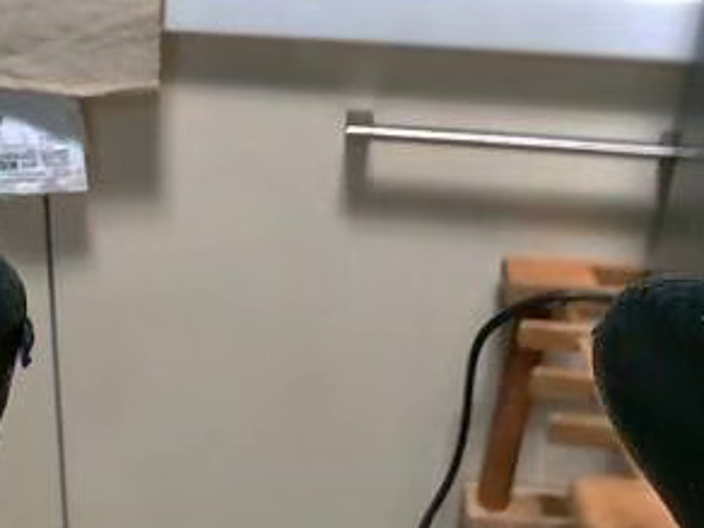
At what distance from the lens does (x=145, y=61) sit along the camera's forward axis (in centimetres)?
52.3

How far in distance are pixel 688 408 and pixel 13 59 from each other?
1.648 feet

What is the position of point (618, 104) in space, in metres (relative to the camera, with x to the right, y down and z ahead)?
(0.148, -0.090, 0.564)

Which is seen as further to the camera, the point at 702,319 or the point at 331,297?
the point at 331,297

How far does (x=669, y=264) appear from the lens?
560mm

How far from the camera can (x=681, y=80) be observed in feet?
1.823

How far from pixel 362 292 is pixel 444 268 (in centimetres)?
5.3

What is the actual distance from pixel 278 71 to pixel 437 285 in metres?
0.166

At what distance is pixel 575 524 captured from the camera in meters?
0.413

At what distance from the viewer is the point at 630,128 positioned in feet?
1.870

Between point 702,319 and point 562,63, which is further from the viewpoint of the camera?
point 562,63

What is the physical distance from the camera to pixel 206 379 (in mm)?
649

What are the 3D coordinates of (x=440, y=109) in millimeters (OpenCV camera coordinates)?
(49, -89, 566)

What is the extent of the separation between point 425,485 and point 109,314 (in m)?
0.244

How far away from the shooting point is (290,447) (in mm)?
670

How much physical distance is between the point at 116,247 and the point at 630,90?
0.319 m

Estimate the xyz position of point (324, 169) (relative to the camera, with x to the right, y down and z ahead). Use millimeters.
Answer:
(-18, -57, 582)

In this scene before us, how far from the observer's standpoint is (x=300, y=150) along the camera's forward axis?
22.71 inches

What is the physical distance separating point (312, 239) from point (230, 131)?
0.085 metres

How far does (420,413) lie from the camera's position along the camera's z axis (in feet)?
2.143

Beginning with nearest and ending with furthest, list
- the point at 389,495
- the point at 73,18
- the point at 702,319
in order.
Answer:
the point at 702,319 → the point at 73,18 → the point at 389,495

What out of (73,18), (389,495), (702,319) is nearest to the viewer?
(702,319)
